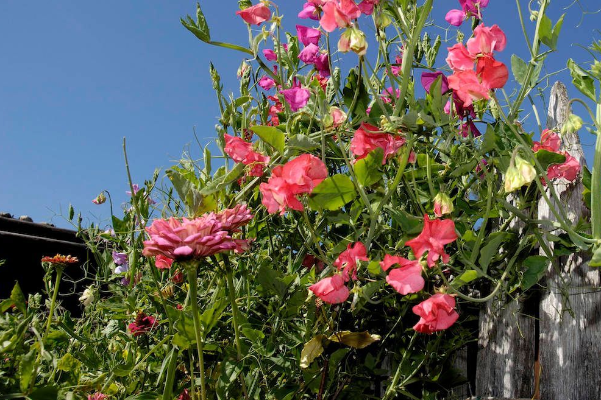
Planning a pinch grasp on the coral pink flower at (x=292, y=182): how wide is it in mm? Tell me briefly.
The coral pink flower at (x=292, y=182): about 39 mm.

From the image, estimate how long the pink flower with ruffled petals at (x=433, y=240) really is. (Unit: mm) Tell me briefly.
About 40 mm.

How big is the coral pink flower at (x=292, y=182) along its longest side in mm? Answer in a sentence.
It's 57 mm long.

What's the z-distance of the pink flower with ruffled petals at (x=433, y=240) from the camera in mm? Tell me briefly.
About 645 mm.

